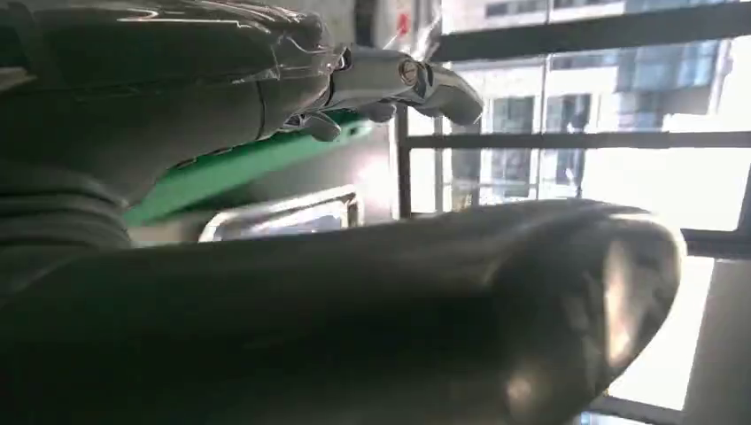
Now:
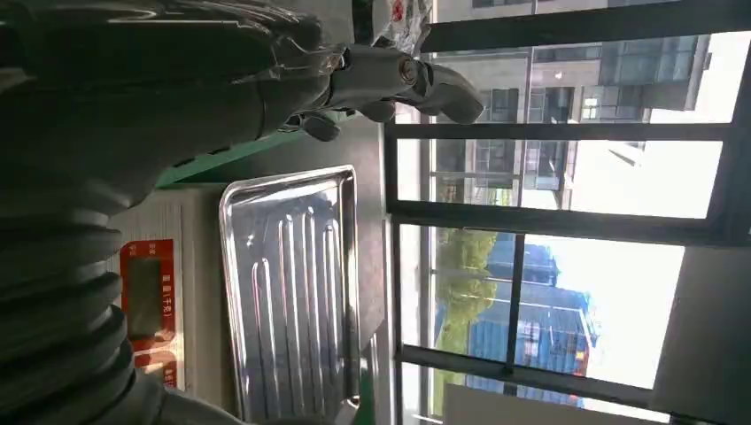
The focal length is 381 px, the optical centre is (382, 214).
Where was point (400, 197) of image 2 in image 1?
[413, 209]
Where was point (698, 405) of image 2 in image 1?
out of view
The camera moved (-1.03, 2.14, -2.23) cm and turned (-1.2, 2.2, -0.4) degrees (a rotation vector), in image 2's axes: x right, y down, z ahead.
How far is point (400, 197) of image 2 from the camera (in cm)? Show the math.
Same point in image 1: (413, 209)
Lens distortion: small
Corrected for the turn = (413, 209) rotated by (1.2, -2.2, 0.4) degrees = (398, 201)
Parallax in y = 201 - 197 = 4 px, too small to triangulate
Estimated depth ~ 312.0 cm
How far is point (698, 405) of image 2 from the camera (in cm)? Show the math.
Same point in image 1: out of view, so can't triangulate
Estimated depth ~ 243.5 cm
